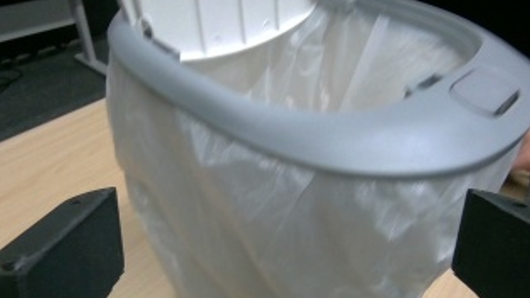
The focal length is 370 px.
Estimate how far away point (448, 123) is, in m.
0.137
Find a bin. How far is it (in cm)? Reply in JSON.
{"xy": [307, 145], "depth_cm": 12.3}
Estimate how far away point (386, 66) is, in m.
0.247
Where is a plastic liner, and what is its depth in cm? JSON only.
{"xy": [303, 250], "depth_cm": 13.2}
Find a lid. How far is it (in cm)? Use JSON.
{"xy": [209, 15], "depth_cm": 21.8}
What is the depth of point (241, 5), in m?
0.230
